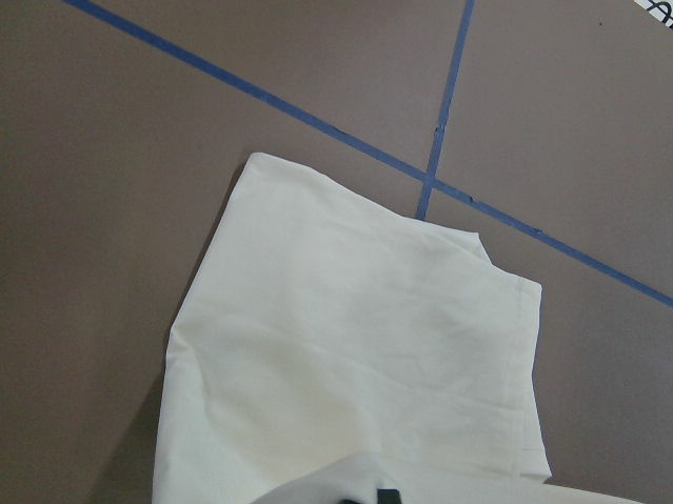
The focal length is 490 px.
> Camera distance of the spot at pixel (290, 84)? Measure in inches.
17 in
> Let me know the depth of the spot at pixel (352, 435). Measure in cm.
37 cm
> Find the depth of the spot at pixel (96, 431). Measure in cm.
31 cm
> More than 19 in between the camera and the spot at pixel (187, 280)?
No
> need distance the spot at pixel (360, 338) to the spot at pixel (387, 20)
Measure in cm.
31 cm
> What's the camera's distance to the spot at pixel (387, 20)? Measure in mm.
485 mm
